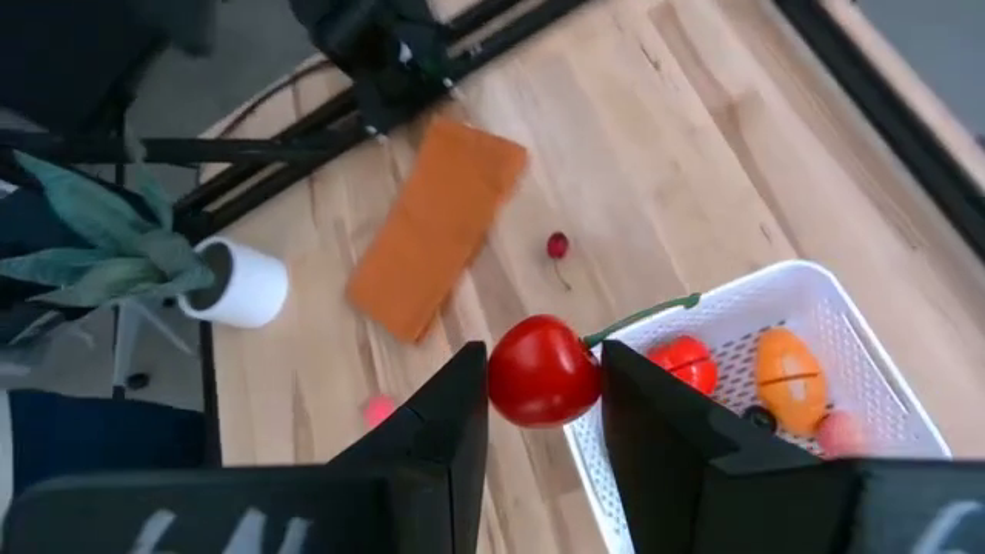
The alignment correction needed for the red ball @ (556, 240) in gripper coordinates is 38 mm to the right and 73 mm down.
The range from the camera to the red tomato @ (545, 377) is 97 mm.
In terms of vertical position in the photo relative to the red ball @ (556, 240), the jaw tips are further down.
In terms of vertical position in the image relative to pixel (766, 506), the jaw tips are further up.
